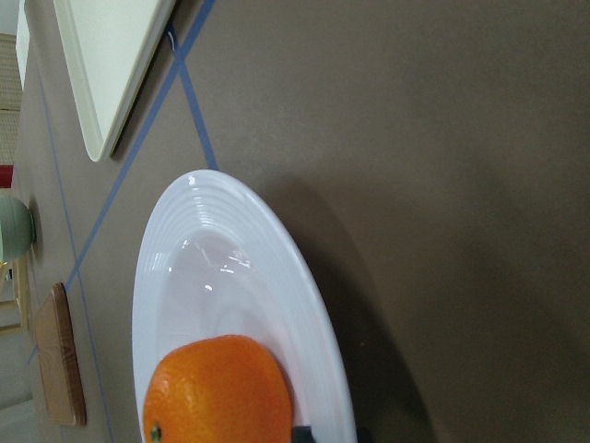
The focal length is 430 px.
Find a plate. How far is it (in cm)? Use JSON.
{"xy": [222, 269], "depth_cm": 22.2}
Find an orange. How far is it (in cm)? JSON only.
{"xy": [218, 389], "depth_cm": 15.5}
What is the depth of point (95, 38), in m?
0.403
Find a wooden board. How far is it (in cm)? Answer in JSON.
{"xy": [60, 374], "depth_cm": 68.3}
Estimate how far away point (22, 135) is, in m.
0.836
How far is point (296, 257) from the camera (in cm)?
13.7
